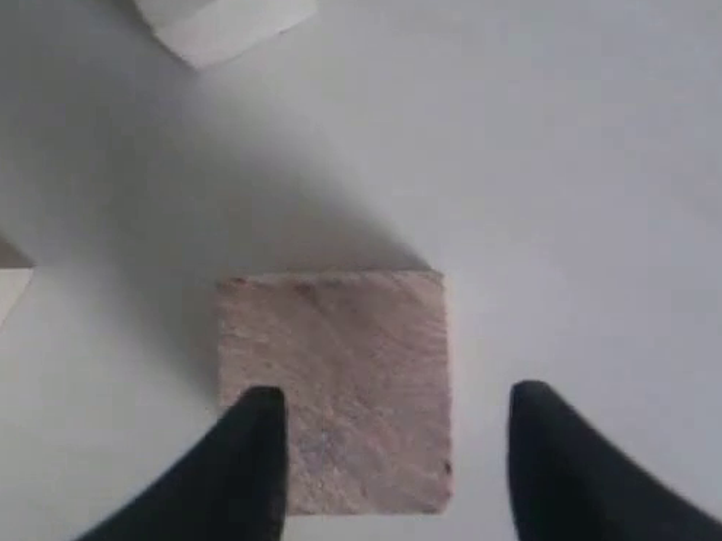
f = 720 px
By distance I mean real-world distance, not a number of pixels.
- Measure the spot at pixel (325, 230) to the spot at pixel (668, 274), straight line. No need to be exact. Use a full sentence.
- The estimated distance from the spot at pixel (668, 274) to the spot at pixel (325, 230) is 10 cm.
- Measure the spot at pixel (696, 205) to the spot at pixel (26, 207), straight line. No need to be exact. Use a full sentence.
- The estimated distance from the spot at pixel (26, 207) to the spot at pixel (696, 205) is 19 cm.
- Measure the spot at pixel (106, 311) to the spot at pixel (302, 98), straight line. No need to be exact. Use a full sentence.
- The estimated distance from the spot at pixel (302, 98) to the spot at pixel (106, 311) is 8 cm.
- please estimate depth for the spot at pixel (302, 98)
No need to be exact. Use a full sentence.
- The distance from the camera to the spot at pixel (302, 98) is 20 cm.
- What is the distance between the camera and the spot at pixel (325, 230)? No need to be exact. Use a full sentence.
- The spot at pixel (325, 230) is at a depth of 20 cm.
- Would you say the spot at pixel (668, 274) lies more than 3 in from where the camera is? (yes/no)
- Yes
